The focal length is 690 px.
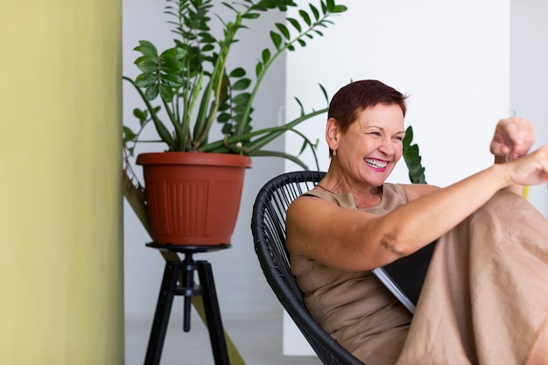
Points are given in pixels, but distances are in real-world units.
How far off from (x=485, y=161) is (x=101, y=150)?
5.48 ft

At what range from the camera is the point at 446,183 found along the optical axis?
8.72ft

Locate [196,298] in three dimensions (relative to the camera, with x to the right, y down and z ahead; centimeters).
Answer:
(-28, 42, 247)

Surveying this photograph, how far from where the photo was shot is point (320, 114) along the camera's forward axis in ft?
8.22

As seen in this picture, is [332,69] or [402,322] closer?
[402,322]

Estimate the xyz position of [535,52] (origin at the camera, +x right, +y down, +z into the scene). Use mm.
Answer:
(1742, -864, 4586)

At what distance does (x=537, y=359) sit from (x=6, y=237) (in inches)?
31.3

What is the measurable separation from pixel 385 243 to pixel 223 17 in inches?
152

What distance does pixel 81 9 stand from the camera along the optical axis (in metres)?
1.12

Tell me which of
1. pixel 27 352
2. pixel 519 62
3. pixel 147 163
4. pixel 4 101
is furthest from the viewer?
pixel 519 62

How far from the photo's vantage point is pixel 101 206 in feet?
4.93

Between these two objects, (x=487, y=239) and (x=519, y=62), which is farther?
(x=519, y=62)

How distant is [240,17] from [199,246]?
0.75 metres

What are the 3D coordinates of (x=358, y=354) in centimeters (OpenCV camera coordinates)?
(16, 32, 128)

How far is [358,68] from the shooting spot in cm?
262

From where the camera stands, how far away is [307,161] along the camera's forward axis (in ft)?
8.59

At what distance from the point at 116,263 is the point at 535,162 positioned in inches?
51.2

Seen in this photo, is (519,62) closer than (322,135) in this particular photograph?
No

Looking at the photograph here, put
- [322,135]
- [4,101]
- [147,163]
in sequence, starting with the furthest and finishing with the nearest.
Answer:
[322,135] → [147,163] → [4,101]

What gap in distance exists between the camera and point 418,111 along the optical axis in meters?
2.64

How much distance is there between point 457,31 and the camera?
2.63 metres

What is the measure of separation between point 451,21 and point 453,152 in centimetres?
50

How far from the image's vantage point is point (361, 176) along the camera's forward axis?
1479mm
